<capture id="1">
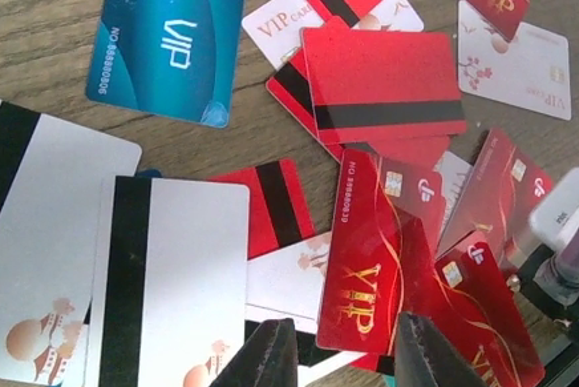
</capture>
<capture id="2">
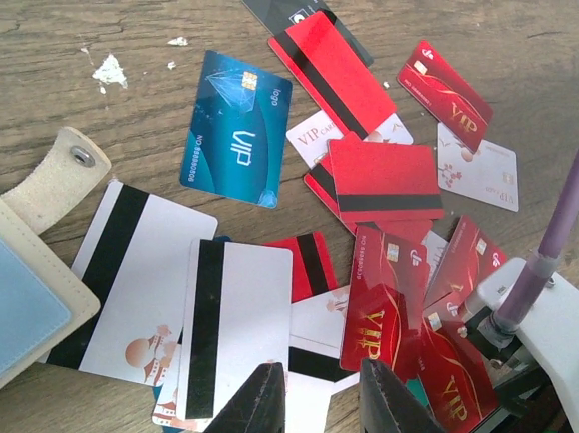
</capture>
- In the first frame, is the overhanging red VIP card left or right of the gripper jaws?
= right
